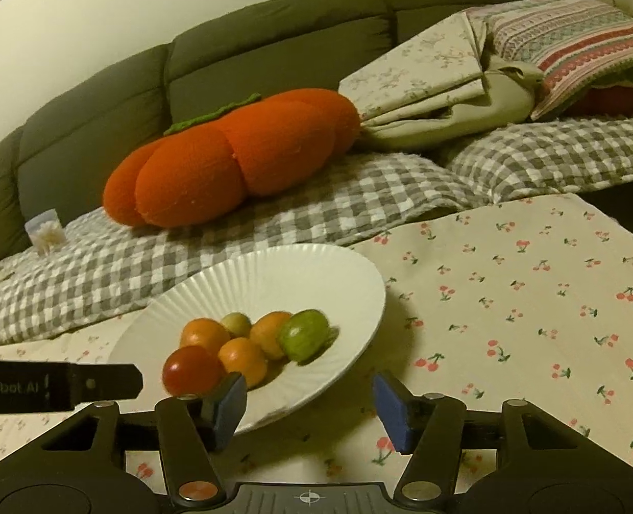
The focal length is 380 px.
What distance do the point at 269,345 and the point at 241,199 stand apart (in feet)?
0.697

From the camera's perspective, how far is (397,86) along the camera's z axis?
0.552 meters

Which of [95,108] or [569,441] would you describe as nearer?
[569,441]

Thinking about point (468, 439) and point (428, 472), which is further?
point (468, 439)

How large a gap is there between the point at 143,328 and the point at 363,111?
1.479 feet

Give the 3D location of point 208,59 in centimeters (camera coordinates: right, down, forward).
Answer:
(-26.8, -50.4, 84.5)

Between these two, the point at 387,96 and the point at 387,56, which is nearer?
the point at 387,96

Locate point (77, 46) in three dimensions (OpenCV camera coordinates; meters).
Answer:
(-0.773, -0.713, 0.927)

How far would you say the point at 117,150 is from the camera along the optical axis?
86.6 centimetres

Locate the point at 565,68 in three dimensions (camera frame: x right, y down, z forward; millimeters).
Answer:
(350, -276, 406)

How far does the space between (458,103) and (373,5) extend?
48.2 cm

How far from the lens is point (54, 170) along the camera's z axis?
892 mm

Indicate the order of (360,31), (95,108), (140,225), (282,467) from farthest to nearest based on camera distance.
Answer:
(95,108) > (360,31) > (140,225) > (282,467)

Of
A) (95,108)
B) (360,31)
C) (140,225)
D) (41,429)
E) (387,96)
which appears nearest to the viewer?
(41,429)

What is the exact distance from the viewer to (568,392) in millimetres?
162

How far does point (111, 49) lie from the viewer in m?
0.947

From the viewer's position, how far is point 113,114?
866 millimetres

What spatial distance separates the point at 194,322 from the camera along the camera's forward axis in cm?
25.8

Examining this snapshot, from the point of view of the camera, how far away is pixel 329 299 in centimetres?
27.7

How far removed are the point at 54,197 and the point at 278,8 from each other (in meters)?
0.796

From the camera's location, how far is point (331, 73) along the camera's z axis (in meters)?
0.787

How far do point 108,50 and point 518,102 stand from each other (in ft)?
3.758

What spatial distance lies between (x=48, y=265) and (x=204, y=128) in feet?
1.071
